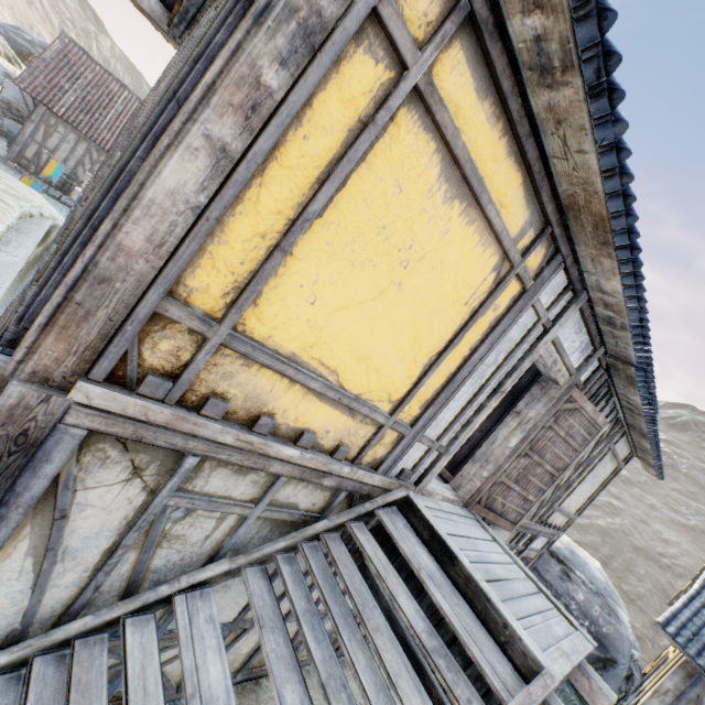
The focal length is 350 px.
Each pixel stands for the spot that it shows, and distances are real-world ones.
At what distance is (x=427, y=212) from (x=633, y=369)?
12.3 feet

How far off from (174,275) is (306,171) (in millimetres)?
865

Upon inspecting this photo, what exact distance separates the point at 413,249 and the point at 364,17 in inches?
48.1

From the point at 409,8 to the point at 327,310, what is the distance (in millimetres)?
1590

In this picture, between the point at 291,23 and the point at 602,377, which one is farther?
the point at 602,377

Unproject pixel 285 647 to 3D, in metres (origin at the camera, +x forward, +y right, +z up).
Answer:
(2.46, -0.47, -2.06)

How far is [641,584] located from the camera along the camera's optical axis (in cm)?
3275

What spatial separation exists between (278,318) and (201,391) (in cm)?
65

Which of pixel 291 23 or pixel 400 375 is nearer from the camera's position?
pixel 291 23

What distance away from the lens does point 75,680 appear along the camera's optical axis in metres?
2.14

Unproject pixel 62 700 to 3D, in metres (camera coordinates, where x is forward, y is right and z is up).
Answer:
(2.11, -1.74, -2.08)

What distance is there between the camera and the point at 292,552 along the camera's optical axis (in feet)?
10.1

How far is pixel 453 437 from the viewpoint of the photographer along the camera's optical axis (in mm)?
3959

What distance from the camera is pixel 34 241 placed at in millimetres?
2857

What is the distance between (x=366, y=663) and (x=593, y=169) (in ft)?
11.8

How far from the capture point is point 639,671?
915 cm

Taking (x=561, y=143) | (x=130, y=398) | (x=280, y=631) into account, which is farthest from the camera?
(x=280, y=631)

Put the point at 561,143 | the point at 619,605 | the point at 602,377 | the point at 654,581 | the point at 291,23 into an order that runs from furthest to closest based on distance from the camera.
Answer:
the point at 654,581
the point at 619,605
the point at 602,377
the point at 561,143
the point at 291,23

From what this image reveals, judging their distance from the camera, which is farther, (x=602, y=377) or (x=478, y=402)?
(x=602, y=377)

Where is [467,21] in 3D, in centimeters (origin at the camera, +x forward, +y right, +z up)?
(189, 62, 178)

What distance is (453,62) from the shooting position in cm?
196

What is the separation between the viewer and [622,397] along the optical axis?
5.53 m

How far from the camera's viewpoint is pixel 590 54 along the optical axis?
5.48ft
